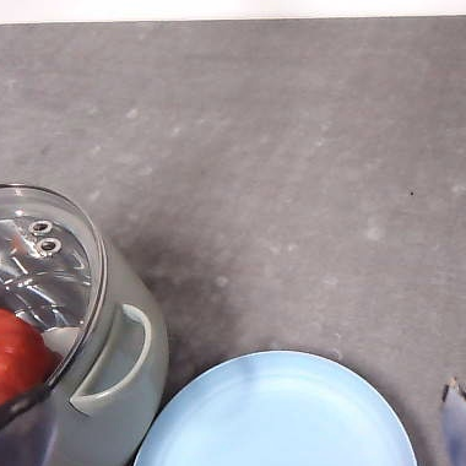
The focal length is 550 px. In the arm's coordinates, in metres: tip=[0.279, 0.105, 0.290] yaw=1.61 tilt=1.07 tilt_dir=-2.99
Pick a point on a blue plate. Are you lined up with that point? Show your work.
Blue plate: pixel (280, 450)
Where the gripper would land if it went straight down: below the picture
Error right in the picture ≈ -0.028 m
Error up in the picture ≈ 0.102 m
Picture right, in the arm's axes = (cos(yaw), sin(yaw)) = (cos(1.61), sin(1.61)) = (-0.039, 0.999)
Picture up, in the arm's axes = (-sin(yaw), cos(yaw)) = (-0.999, -0.039)
Move = error right * picture right + error up * picture up = -0.028 * (-0.039, 0.999) + 0.102 * (-0.999, -0.039) = (-0.101, -0.032) m
New position = tip + move = (0.279, 0.105) + (-0.101, -0.032) = (0.178, 0.073) m
Distance to move = sqrt((-0.101)^2 + (-0.032)^2) = 0.106 m
Lined up (within 0.02 m)? 0.106 >= 0.02, so no
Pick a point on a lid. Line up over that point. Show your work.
Lid: pixel (15, 248)
Where the gripper would land if it went straight down: below the picture
Error right in the picture ≈ -0.226 m
Error up in the picture ≈ 0.249 m
Picture right, in the arm's axes = (cos(yaw), sin(yaw)) = (cos(1.61), sin(1.61)) = (-0.039, 0.999)
Picture up, in the arm's axes = (-sin(yaw), cos(yaw)) = (-0.999, -0.039)
Move = error right * picture right + error up * picture up = -0.226 * (-0.039, 0.999) + 0.249 * (-0.999, -0.039) = (-0.240, -0.235) m
New position = tip + move = (0.279, 0.105) + (-0.240, -0.235) = (0.039, -0.130) m
Distance to move = sqrt((-0.240)^2 + (-0.235)^2) = 0.336 m
Lined up to begin with (within 0.02 m)? 0.336 >= 0.02, so no
